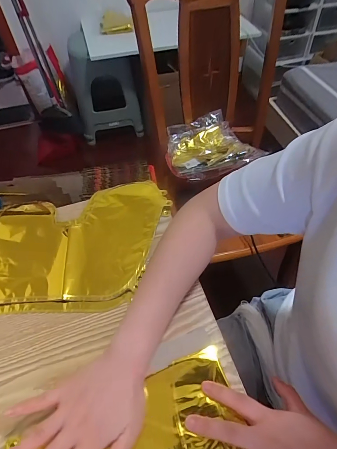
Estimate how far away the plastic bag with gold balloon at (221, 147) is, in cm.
95.4
